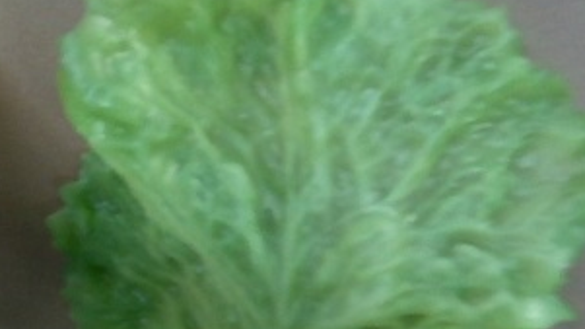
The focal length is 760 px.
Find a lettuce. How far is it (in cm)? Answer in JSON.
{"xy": [331, 213], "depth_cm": 15.0}
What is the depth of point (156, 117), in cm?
14.4
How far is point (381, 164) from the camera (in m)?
0.151
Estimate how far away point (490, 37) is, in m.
0.152
